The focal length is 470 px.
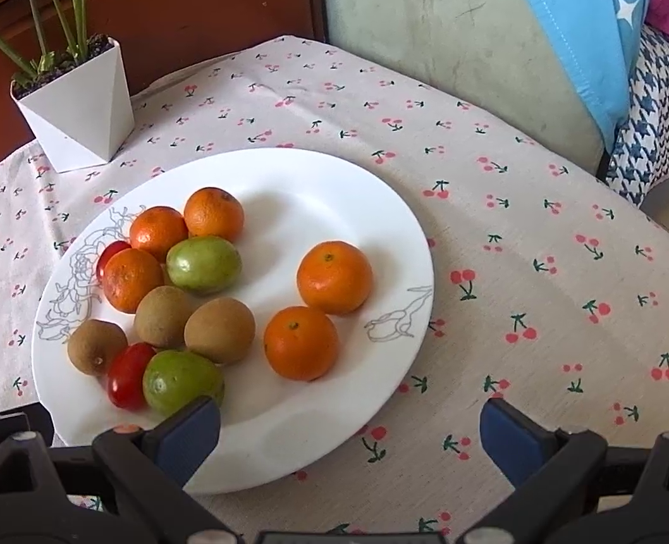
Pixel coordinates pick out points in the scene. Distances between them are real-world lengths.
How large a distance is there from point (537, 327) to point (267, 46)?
14.92 inches

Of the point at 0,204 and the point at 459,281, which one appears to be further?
the point at 0,204

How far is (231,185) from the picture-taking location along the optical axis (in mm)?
273

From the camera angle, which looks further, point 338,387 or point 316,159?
point 316,159

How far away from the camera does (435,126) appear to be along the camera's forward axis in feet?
0.999

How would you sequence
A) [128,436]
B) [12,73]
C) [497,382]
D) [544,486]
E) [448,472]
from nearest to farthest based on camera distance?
[544,486], [128,436], [448,472], [497,382], [12,73]

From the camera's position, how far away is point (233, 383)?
0.191 metres

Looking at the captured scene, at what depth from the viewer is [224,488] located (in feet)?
0.502

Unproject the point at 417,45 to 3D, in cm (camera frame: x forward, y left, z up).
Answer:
(38.7, -7.3, 20.5)

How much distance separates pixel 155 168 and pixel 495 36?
10.60 inches

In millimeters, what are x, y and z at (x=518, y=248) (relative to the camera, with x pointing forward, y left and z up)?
(230, -94, 13)

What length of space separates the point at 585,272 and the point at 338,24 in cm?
38.8

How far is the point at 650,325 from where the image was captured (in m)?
0.192

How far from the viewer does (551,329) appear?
198 mm

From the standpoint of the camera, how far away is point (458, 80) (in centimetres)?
37.1

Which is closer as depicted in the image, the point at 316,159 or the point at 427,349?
the point at 427,349

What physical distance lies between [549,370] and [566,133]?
0.208 m

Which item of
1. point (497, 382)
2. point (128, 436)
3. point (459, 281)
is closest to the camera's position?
point (128, 436)

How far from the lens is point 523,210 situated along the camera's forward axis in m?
0.244

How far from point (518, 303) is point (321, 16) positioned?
0.405 m

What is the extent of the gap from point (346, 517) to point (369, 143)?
0.224 meters

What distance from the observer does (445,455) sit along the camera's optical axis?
6.68 inches

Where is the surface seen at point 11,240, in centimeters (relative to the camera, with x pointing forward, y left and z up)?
(28.8, 23.8, 2.6)
